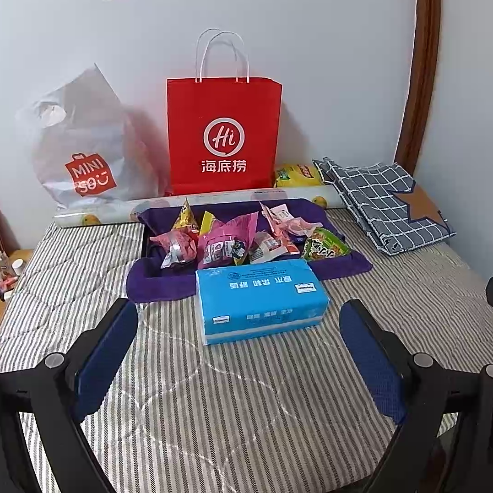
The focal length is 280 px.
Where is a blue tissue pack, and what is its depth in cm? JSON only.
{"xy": [262, 299], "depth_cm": 31.9}
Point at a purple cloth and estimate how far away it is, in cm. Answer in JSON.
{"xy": [148, 282], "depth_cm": 36.6}
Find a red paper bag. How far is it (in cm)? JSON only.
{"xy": [221, 121], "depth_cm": 53.5}
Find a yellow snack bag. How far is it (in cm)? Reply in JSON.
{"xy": [293, 175], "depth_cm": 67.2}
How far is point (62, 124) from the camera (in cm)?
40.0
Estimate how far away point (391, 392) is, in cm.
6.3
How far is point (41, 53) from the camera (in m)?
0.437
